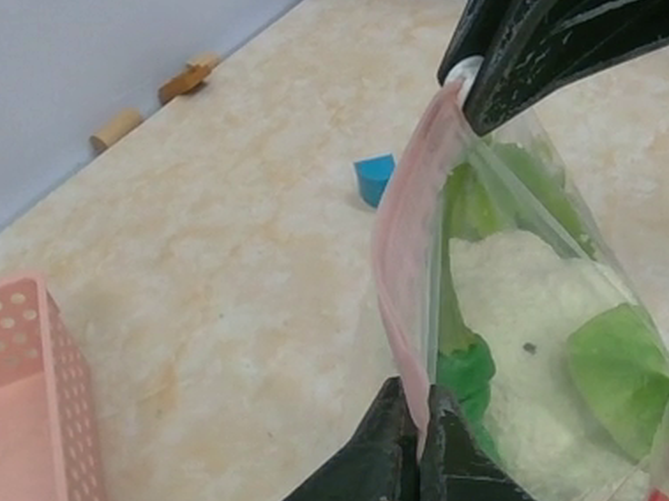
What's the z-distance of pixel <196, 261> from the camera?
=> 613 mm from the camera.
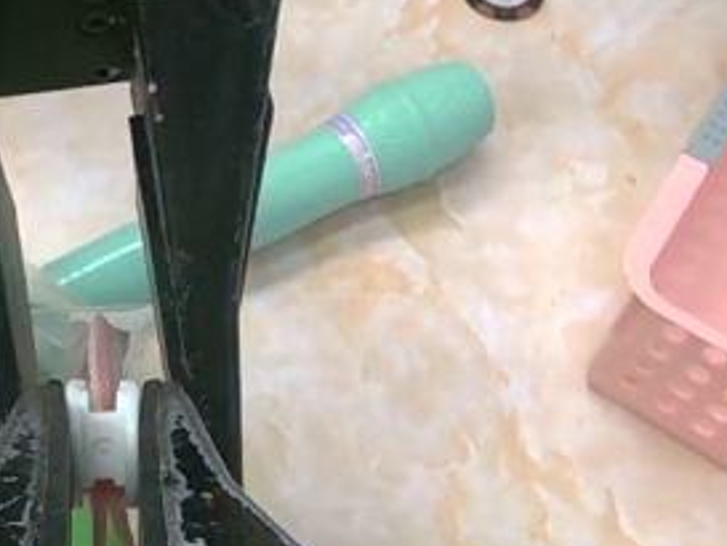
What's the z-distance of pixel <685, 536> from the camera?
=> 459 mm from the camera.
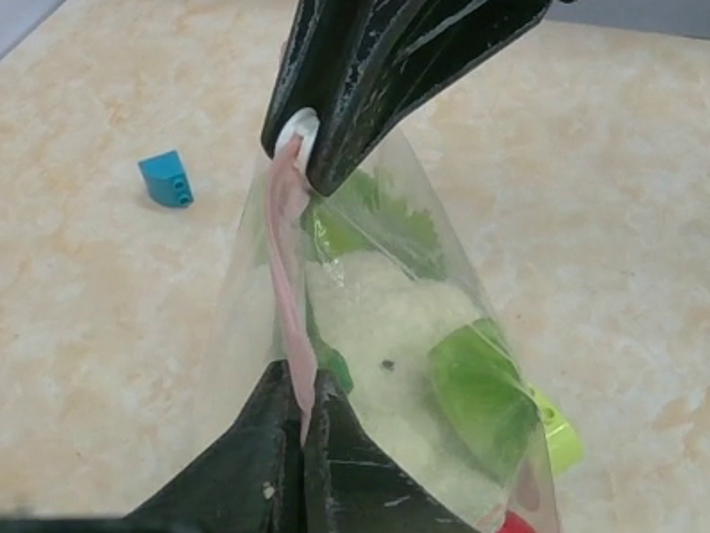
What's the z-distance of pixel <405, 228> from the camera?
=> 241 mm from the camera.
